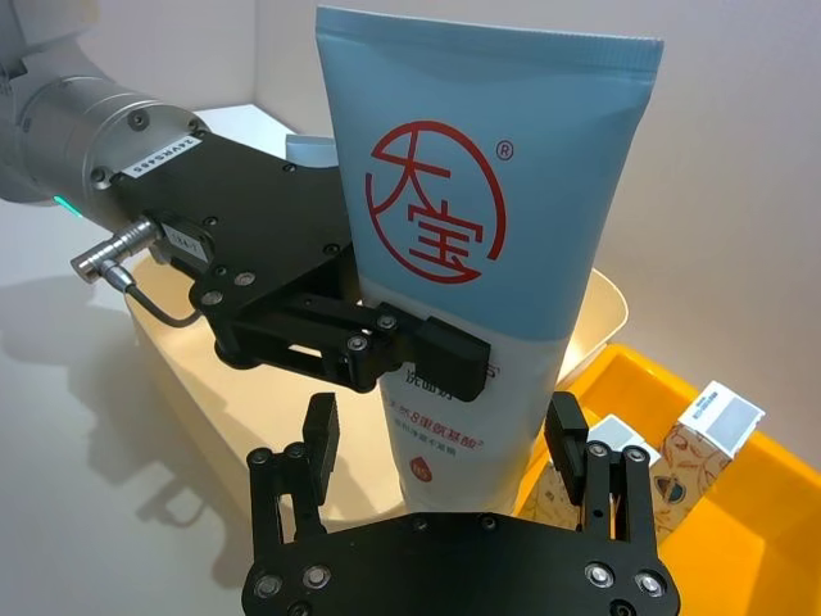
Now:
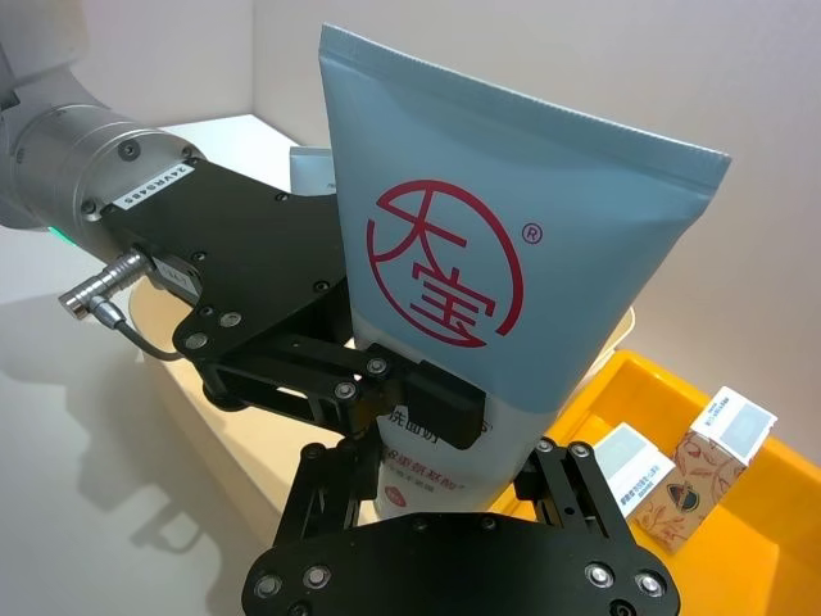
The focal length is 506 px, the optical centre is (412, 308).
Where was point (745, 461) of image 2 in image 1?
[731, 454]
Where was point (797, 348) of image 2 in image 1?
[785, 346]
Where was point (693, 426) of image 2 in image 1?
[681, 419]
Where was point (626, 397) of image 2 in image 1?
[618, 390]
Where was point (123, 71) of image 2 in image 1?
[126, 55]
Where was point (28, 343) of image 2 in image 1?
[31, 324]
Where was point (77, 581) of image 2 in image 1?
[79, 556]
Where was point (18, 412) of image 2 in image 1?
[21, 391]
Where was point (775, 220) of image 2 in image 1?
[768, 220]
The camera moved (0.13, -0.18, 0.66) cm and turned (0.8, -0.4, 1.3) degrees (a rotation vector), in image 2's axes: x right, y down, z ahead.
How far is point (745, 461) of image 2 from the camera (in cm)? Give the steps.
Same point in image 1: (731, 454)
Lens distortion: small
With the camera's turn undone = (731, 454) rotated by (-0.8, 0.4, -1.3) degrees = (741, 455)
Parallax in y = 455 − 461 = -6 px, too small to triangulate
Depth ≈ 28.3 cm
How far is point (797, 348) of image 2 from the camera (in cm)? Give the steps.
Same point in image 1: (785, 346)
Lens distortion: small
With the camera's turn undone = (785, 346) rotated by (-0.8, 0.4, -1.3) degrees = (792, 345)
Parallax in x = 792 − 797 = -5 px, too small to triangulate
Depth ≈ 40.1 cm
